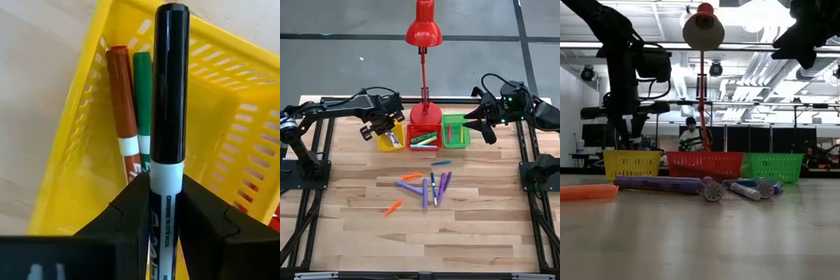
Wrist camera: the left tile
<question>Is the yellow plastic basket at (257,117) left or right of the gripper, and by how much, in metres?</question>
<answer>Right by 0.059 metres</answer>
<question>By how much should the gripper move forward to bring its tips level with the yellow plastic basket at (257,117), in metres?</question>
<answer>0.051 metres</answer>
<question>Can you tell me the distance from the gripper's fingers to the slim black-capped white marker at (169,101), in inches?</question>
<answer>2.0 inches</answer>
